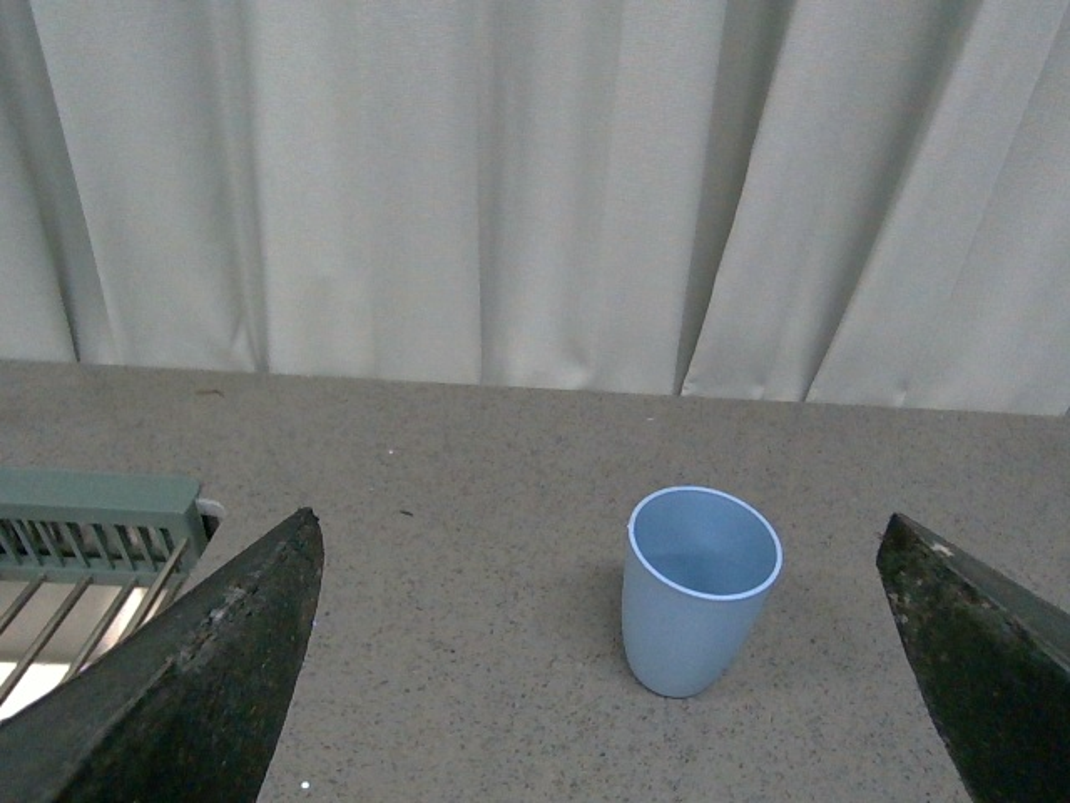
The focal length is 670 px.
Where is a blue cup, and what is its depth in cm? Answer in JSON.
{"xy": [704, 561], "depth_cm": 39.2}
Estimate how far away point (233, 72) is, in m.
0.52
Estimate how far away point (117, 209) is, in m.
0.56
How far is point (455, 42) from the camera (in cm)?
48.7
